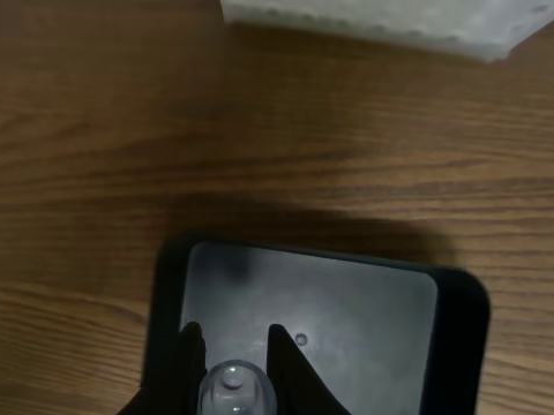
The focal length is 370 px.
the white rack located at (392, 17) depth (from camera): 23.4 centimetres
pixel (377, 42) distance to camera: 25.9 centimetres
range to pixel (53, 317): 25.1 centimetres
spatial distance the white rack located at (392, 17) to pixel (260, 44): 8.5 centimetres
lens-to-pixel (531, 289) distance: 25.6 centimetres
